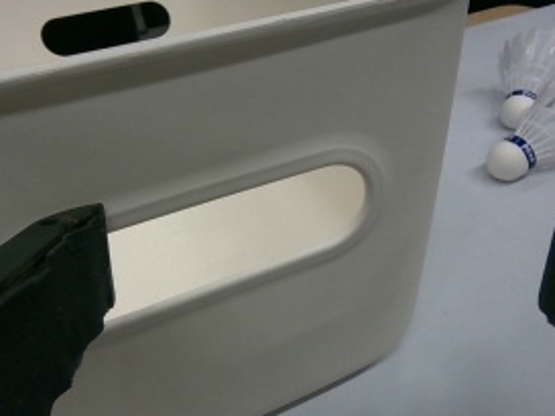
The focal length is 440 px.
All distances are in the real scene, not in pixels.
d(pixel (484,352), pixel (104,173)) = 17 cm.
camera range to pixel (541,126) = 27 cm.
pixel (218,205) camera range = 28 cm.
greater camera distance (pixel (149,394), pixel (484,352)) = Pixel (484,352).
